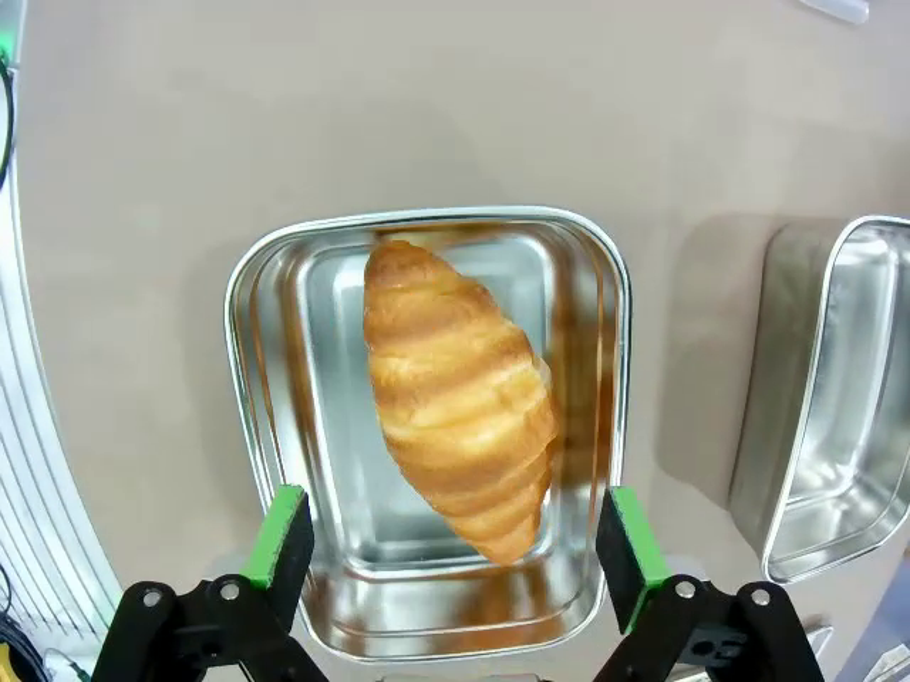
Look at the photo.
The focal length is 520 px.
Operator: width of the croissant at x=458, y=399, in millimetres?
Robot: A grasp on the croissant at x=458, y=399 requires a jaw opening of about 63 mm.
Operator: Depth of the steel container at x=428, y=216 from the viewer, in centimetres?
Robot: Measured from the camera, the steel container at x=428, y=216 is 14.7 cm away.
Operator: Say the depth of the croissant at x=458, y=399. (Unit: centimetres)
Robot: The croissant at x=458, y=399 sits 17.2 cm from the camera.
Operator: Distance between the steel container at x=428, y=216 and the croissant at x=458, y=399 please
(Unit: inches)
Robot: The straight-line distance between the steel container at x=428, y=216 and the croissant at x=458, y=399 is 2.4 in.
